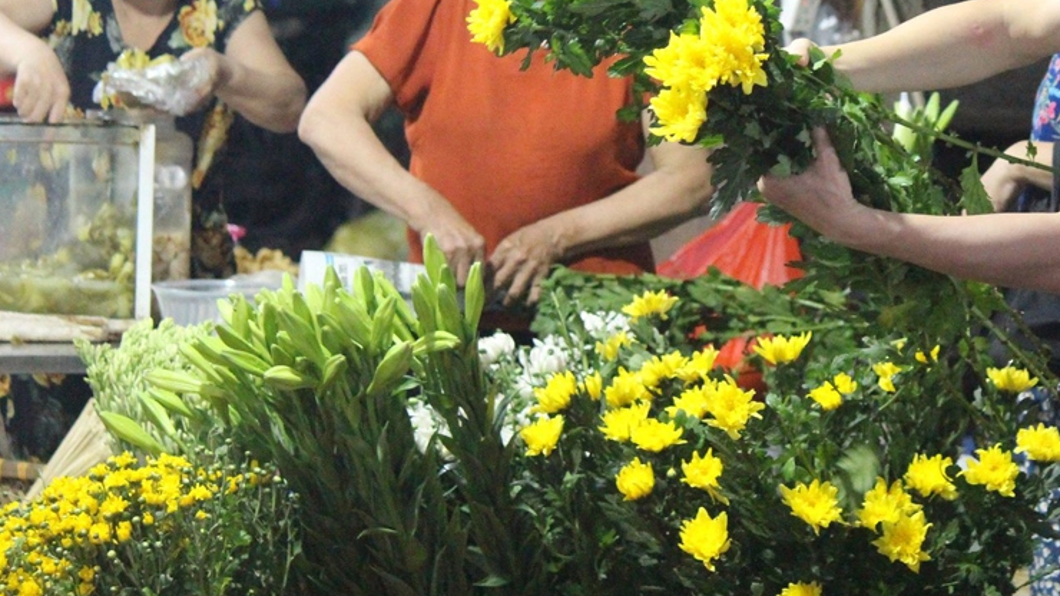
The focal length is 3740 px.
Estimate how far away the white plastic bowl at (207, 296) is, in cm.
564.1
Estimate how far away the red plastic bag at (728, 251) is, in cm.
697.7
